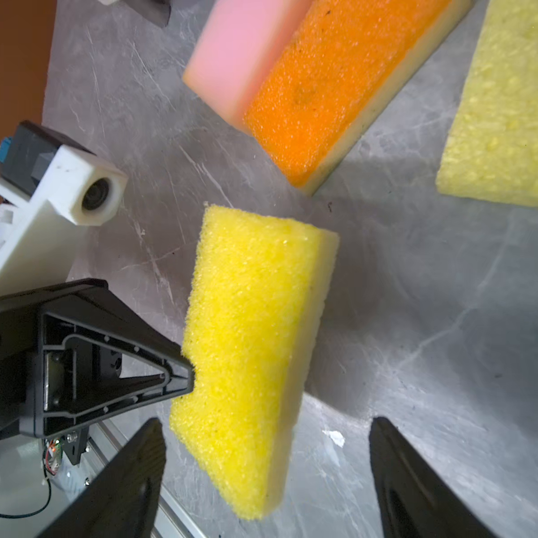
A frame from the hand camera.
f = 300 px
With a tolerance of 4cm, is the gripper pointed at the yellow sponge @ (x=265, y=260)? Yes.
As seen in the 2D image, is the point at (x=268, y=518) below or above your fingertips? Below.
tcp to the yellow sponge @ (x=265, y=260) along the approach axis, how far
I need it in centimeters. 5.3
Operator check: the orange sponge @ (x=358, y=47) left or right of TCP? right
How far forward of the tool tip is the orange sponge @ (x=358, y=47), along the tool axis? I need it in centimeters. 12.2
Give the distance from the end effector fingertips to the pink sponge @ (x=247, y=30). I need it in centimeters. 21.1
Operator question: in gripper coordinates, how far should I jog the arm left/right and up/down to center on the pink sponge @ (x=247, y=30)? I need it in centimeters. left by 0.9, up by 12.3
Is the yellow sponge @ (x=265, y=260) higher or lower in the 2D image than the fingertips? Higher.
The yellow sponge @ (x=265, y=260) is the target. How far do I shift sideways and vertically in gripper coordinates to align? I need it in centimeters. right by 0.2, up by 2.9
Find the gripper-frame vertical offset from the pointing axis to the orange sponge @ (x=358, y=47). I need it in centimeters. up by 10.9
